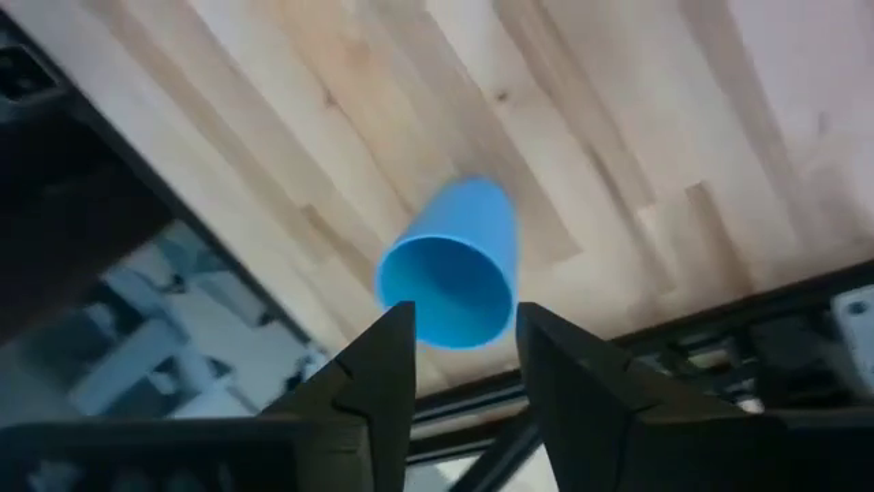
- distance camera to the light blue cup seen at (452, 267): 12.0 in
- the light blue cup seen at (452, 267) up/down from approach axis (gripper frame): down 2.6 in
